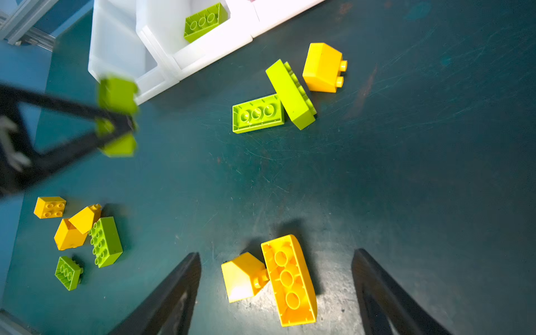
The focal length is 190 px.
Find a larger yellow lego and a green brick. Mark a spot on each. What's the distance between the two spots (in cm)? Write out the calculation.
Larger yellow lego: at (289, 276), depth ≈ 17.1 cm
Green brick: at (105, 241), depth ≈ 29.3 cm
Offset in the image plane ≈ 27.4 cm
Depth offset = 29.3 - 17.1 = 12.2 cm
Straight-line distance = √(offset in the image plane² + depth offset²) = √(27.4² + 12.2²) = 30.0 cm
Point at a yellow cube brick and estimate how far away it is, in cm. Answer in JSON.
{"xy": [51, 205], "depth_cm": 38.1}
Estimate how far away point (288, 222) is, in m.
0.198
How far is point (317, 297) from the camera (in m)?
0.176
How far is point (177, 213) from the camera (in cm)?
26.4
